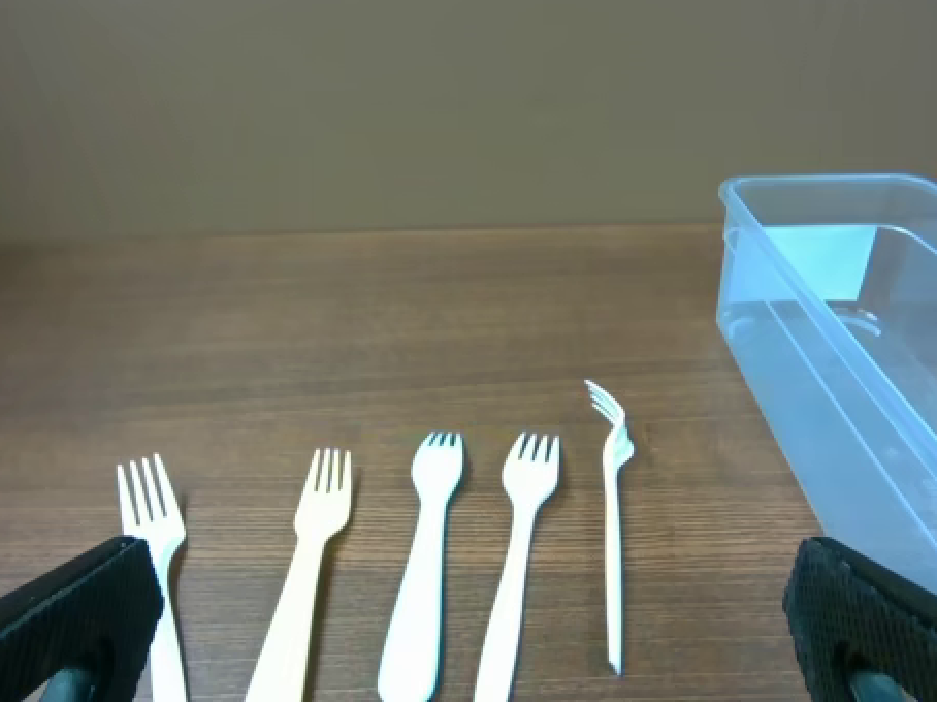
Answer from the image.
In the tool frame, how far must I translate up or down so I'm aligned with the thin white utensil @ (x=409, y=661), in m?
Down by 0.157 metres.
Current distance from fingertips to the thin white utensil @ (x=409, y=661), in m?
About 0.191 metres.
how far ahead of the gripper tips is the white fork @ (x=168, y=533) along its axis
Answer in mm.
About 174 millimetres.
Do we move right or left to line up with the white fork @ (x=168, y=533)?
Left.
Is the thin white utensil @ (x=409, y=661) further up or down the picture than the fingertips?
Down.
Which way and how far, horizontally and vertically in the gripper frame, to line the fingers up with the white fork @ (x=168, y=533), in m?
Left by 0.148 metres, then down by 0.156 metres.
